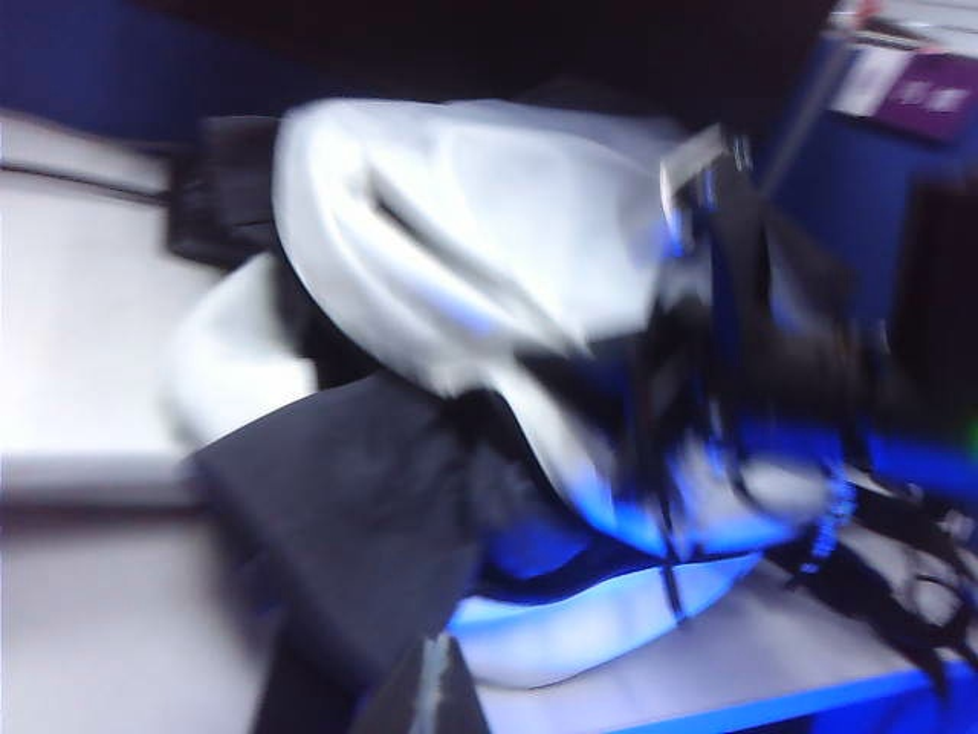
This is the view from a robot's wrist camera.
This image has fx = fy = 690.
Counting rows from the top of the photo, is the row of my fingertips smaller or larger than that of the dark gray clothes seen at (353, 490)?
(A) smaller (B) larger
B
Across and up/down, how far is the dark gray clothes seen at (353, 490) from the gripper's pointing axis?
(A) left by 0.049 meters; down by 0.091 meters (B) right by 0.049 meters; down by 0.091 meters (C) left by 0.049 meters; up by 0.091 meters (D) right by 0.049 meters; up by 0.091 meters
A
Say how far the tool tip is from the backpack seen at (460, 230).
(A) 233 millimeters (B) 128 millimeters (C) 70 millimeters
A
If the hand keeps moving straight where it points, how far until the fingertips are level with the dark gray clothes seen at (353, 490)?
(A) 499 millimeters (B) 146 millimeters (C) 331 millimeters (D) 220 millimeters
B
